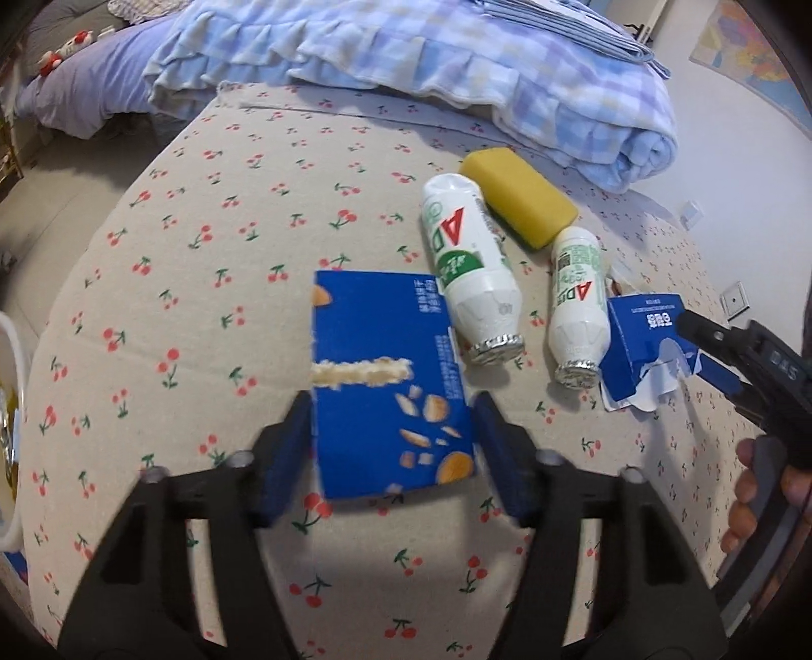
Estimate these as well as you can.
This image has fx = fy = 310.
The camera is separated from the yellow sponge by 0.190 metres.
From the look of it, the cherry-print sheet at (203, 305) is 0.133 metres from the camera.
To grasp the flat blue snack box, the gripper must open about 0.057 metres.
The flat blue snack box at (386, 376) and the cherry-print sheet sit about 0.096 metres from each other.
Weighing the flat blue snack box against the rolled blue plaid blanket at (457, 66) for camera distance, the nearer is the flat blue snack box.
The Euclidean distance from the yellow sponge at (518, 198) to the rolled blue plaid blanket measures 0.140 metres.
